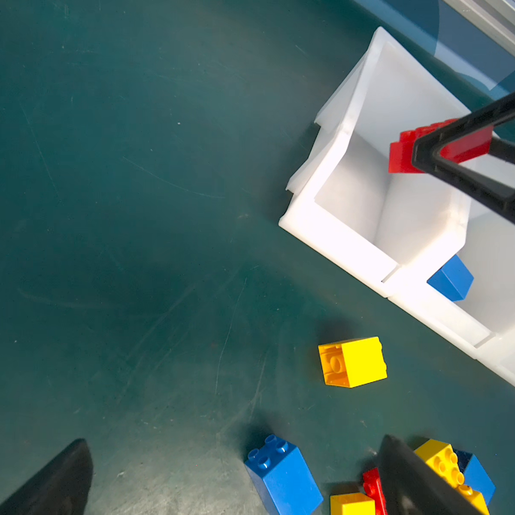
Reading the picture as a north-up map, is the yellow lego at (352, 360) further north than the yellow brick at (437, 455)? Yes
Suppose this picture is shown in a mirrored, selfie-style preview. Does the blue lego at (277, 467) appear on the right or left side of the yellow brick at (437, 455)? Right
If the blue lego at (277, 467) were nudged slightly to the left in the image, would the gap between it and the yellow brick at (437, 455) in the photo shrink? No
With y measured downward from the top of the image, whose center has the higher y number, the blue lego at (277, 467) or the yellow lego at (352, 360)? The blue lego
